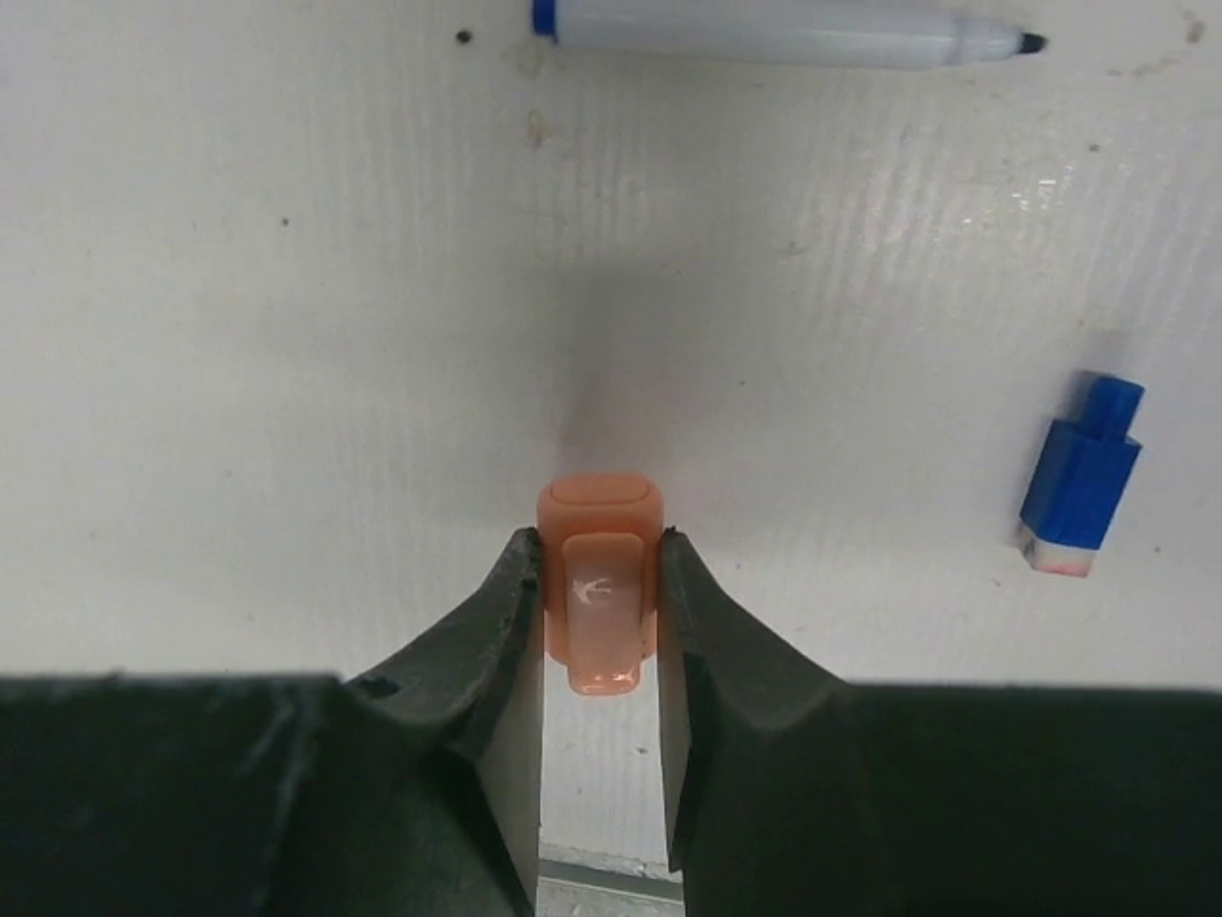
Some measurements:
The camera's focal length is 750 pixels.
The longest visible dimension of the blue cap seen at (1089, 459) is 1.3 inches.
The orange cap seen at (600, 520) has a depth from the camera of 5.3 inches.
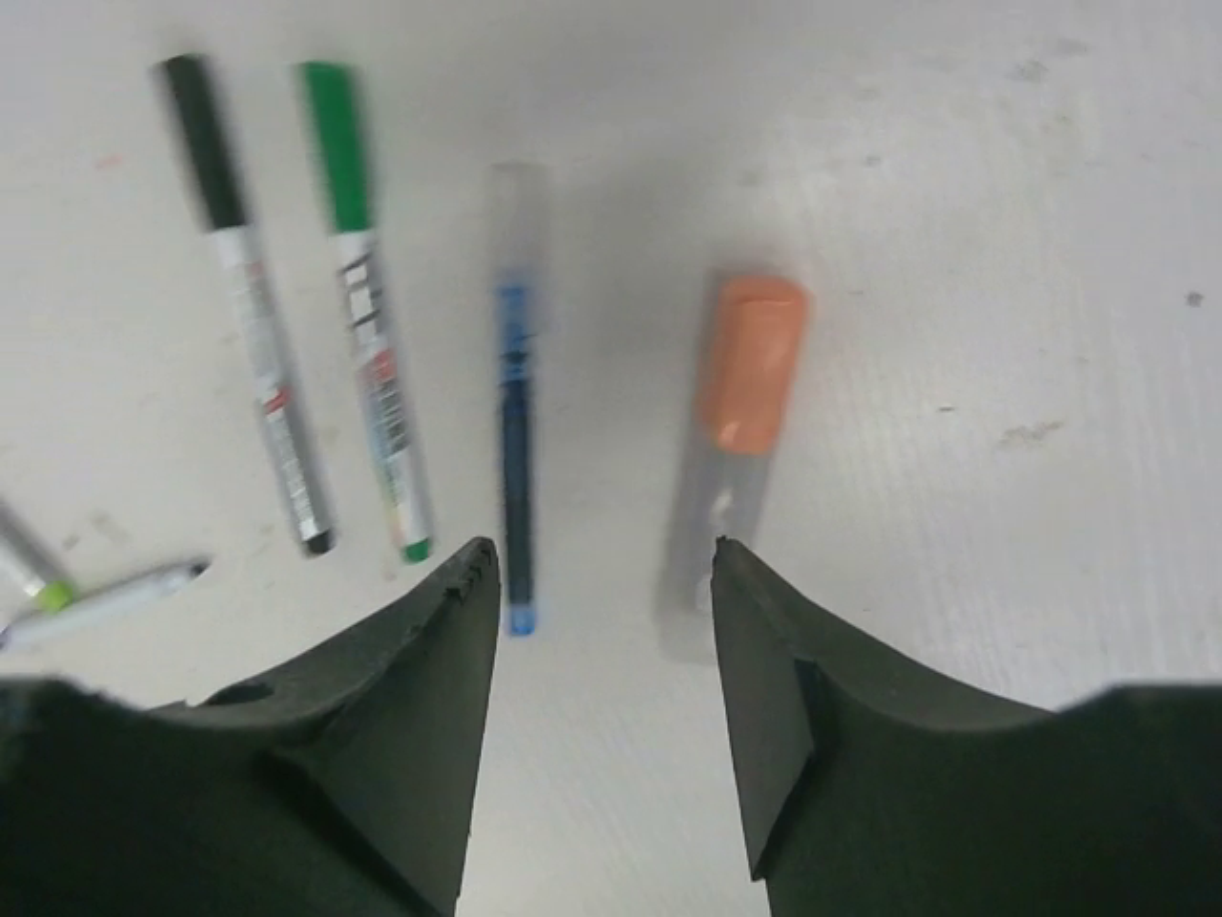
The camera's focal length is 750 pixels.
The longest visible dimension of the orange cap seen at (760, 310) is 1.8 inches.
The orange cap seen at (760, 310) has a depth from the camera of 7.3 inches.
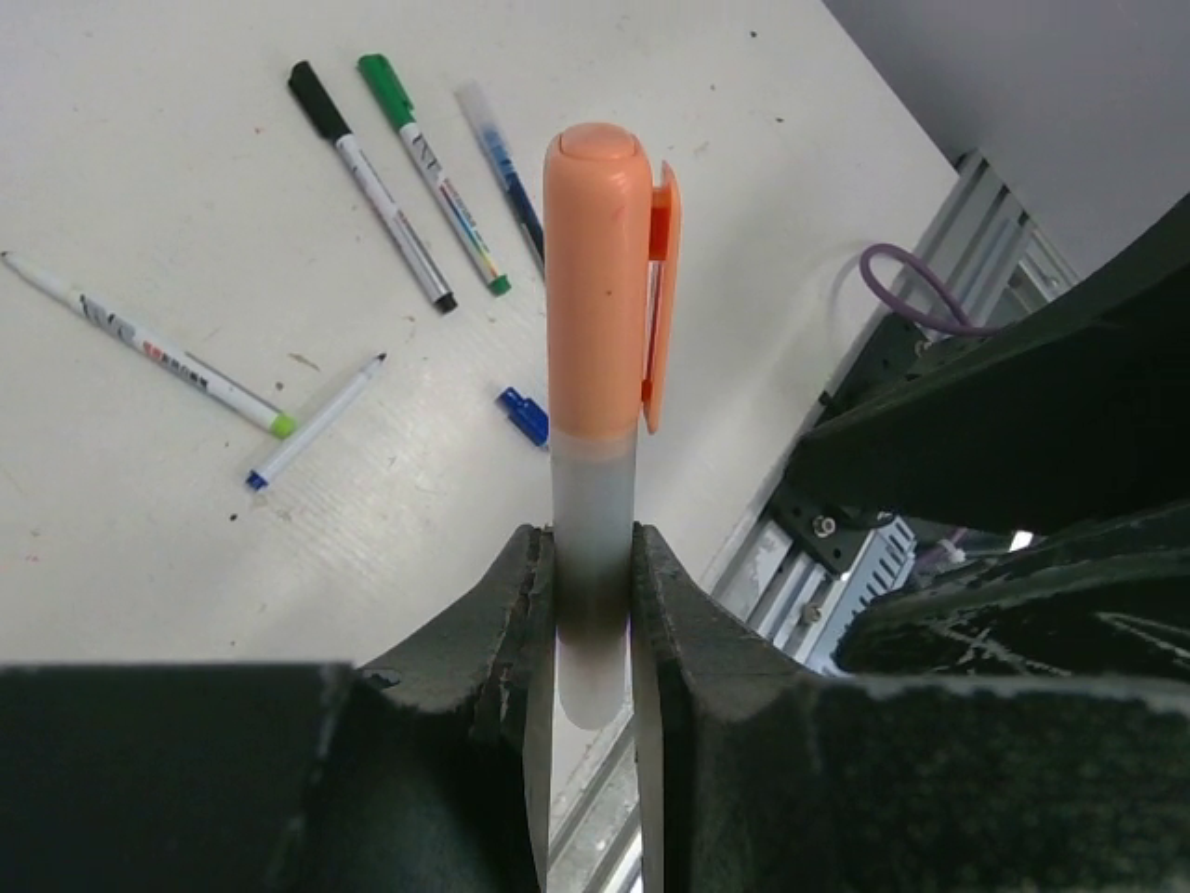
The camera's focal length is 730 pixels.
The blue cap seen at (527, 413) has a depth from the camera of 14.9 inches.
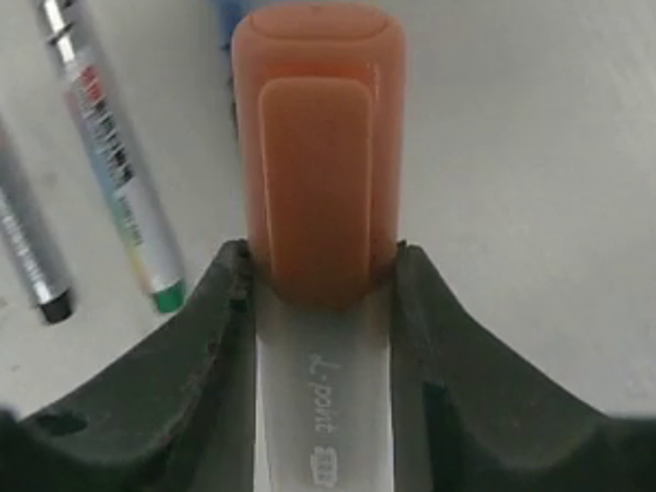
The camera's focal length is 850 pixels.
The orange cap seen at (318, 66) has a depth from the camera of 4.3 inches.
